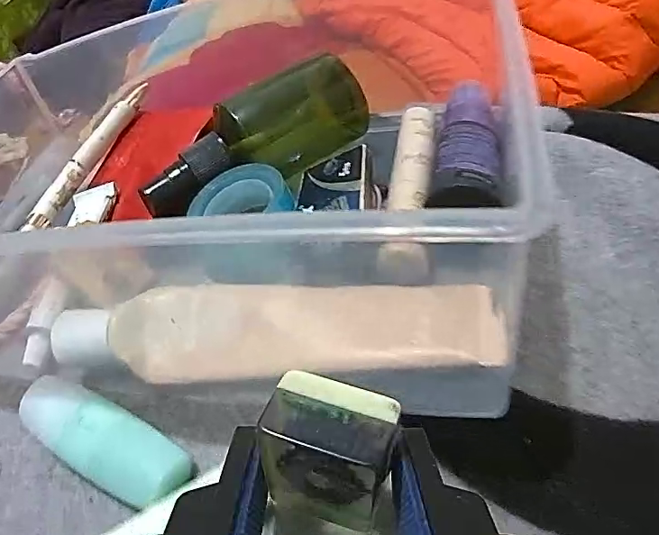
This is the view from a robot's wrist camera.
Point (x=364, y=142) is at a depth of 9.3 inches.
Measured from the camera, point (x=471, y=127) is 7.4 inches away.
Point (x=273, y=29) appears at a camera distance of 9.0 inches.
Comparing how far point (x=408, y=445) and point (x=417, y=10) are from the camera, the nearer is point (x=408, y=445).
The distance separating point (x=471, y=127) and point (x=273, y=29) is roughly 3.9 inches.
Measured from the camera, point (x=620, y=393) is 5.3 inches away.
The distance from point (x=417, y=10) to point (x=364, y=142) is 2.5 inches.
